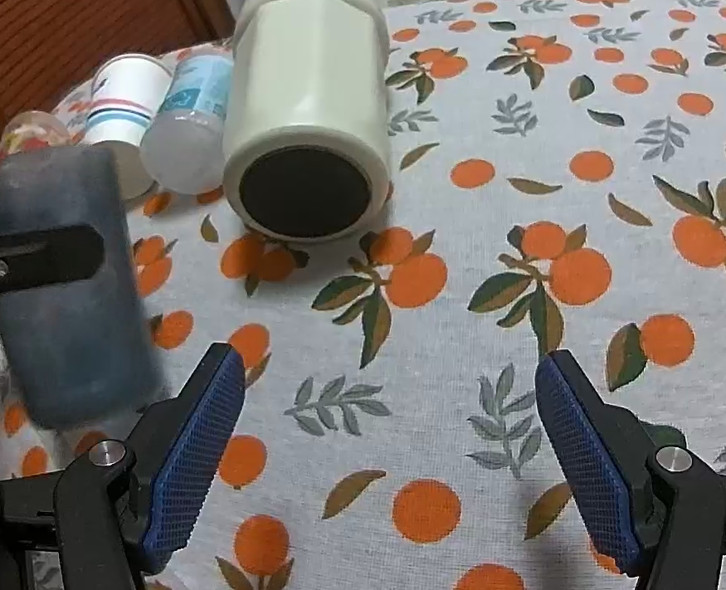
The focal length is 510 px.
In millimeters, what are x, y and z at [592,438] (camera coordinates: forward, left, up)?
(85, -41, -28)

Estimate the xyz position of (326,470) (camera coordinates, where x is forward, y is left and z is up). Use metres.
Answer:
(0.170, 0.013, -0.061)

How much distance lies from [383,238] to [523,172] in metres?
0.07

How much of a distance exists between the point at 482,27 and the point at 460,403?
27.6 cm

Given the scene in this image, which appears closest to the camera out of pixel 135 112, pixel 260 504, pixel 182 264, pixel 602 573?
pixel 602 573

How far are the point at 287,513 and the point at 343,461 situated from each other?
0.03 meters

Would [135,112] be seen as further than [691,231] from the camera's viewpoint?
Yes

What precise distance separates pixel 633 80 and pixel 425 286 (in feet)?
0.58

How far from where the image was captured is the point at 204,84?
26.7 cm

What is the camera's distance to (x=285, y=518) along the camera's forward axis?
0.16m

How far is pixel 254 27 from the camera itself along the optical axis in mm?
225

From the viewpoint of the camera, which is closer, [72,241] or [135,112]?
[72,241]

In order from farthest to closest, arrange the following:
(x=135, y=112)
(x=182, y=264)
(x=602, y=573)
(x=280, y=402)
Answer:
(x=135, y=112)
(x=182, y=264)
(x=280, y=402)
(x=602, y=573)

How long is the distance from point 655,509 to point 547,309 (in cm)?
11.8

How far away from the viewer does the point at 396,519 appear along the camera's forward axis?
153mm

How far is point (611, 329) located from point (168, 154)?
240 millimetres

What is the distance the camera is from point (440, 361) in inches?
7.20

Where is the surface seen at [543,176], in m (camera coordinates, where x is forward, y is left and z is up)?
(0.221, -0.084, 0.053)

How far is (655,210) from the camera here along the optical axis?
18.9cm

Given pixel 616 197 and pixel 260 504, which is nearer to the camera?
pixel 260 504

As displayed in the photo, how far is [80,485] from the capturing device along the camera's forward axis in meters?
0.07

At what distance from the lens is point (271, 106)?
0.613 feet

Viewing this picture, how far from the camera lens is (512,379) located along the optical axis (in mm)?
170
